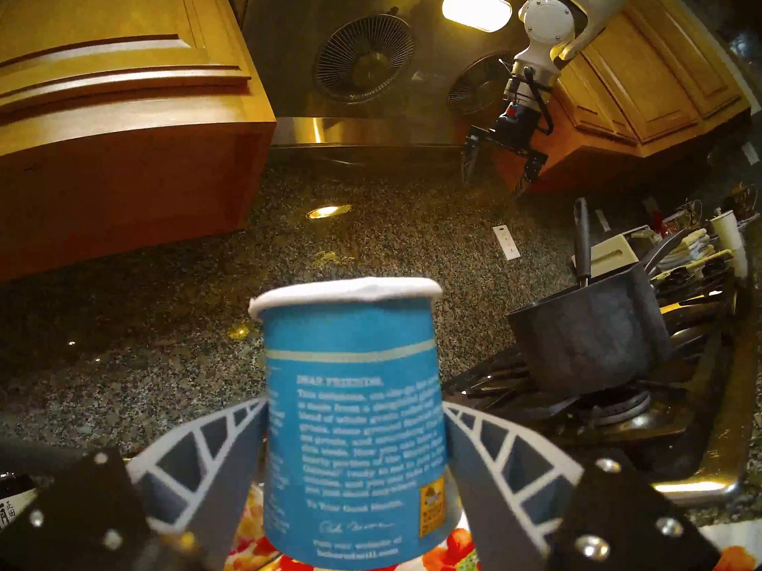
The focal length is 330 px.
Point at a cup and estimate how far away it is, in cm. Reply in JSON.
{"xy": [354, 425], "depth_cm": 8.7}
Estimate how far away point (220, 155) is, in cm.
42.4
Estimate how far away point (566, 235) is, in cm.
118.1
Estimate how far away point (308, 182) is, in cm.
74.3
